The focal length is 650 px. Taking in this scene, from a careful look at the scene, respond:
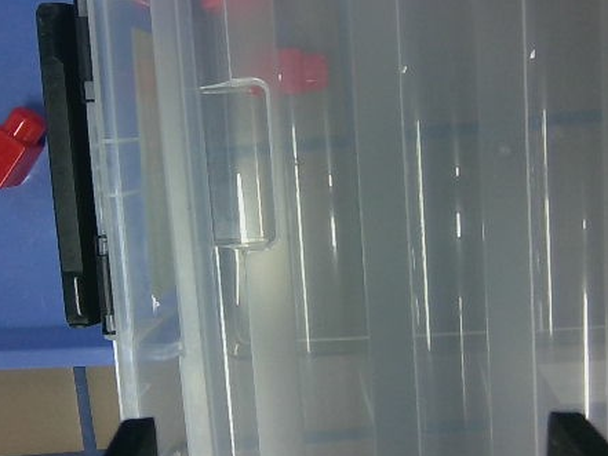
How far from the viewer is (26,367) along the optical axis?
1.688ft

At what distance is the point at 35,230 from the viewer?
1.673 ft

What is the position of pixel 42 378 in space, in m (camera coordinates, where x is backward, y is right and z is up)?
(-0.537, -0.215, -0.123)

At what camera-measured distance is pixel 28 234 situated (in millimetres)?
511

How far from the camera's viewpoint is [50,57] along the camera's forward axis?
0.320 m

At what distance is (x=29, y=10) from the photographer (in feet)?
1.560

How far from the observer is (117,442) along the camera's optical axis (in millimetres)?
138

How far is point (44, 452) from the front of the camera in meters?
0.555

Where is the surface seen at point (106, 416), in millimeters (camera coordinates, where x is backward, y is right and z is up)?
(-545, -164, -157)

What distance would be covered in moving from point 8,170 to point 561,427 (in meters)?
0.446

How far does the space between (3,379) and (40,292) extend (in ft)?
0.271

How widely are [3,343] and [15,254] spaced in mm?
72

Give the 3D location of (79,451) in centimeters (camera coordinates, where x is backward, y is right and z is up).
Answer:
(-55.4, -18.9, -18.8)

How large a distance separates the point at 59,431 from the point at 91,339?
9.8cm

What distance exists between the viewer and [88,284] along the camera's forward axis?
32.9cm

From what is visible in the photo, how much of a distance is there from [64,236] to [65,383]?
255mm

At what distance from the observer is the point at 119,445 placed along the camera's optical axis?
0.137m
